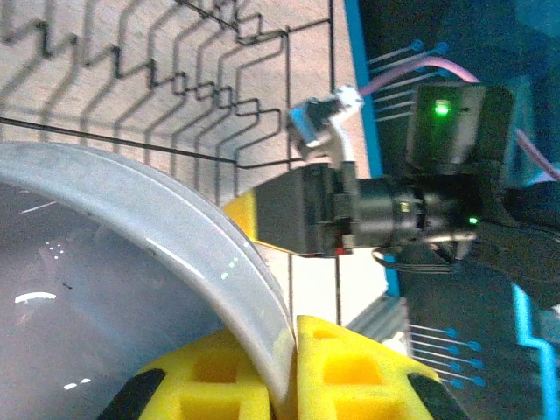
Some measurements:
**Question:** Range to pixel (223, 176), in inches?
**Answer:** 15.1

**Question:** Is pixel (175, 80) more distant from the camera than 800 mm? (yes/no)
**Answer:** No.

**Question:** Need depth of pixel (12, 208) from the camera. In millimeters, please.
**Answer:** 95

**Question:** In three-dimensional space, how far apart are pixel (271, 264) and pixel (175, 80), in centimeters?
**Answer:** 24.0

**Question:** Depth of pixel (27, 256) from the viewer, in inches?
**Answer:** 4.2

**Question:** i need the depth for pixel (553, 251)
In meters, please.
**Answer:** 0.201

